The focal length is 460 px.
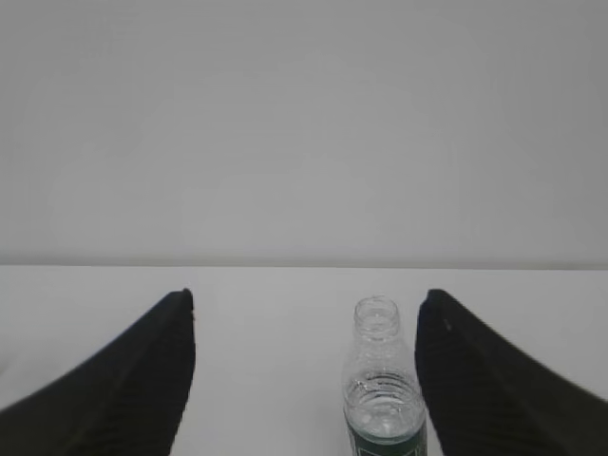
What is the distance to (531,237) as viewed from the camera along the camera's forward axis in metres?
0.57

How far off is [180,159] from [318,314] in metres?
0.26

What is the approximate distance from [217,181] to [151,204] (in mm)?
104

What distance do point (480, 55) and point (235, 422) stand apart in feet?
1.39

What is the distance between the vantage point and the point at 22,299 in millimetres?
639

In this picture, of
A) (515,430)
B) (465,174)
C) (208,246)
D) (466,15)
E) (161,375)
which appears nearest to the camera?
(515,430)

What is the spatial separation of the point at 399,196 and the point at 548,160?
16.5cm

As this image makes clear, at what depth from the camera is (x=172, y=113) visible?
21.50 inches

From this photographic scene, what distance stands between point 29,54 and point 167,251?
295 mm

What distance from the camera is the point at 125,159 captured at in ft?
1.94

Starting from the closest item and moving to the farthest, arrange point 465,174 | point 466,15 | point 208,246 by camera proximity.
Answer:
1. point 466,15
2. point 465,174
3. point 208,246

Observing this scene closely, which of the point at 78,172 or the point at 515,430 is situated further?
the point at 78,172

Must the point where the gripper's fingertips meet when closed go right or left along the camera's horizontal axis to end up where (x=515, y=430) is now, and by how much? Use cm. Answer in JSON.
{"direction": "right", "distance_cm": 3.2}

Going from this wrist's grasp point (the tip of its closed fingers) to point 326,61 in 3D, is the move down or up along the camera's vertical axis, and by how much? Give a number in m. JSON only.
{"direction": "up", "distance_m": 0.181}

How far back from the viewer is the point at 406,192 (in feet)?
1.84

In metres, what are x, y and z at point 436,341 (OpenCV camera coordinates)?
(0.029, 0.029, 0.104)

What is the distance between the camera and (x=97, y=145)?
0.59 m

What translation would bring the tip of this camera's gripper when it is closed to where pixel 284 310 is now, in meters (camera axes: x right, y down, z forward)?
(-0.025, 0.094, 0.440)

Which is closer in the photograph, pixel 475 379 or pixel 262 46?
pixel 475 379

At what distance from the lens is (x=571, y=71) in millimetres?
460

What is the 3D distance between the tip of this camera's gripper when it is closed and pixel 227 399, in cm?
38.4

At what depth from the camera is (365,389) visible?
305 millimetres

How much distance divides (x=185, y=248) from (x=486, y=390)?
0.62 m

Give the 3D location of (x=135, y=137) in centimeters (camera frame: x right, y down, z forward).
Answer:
(-20.8, -9.0, 57.1)

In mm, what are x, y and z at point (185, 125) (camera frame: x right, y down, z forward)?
(-143, -101, 553)

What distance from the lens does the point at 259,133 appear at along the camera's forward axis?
545 mm

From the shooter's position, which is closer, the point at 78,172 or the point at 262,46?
the point at 262,46
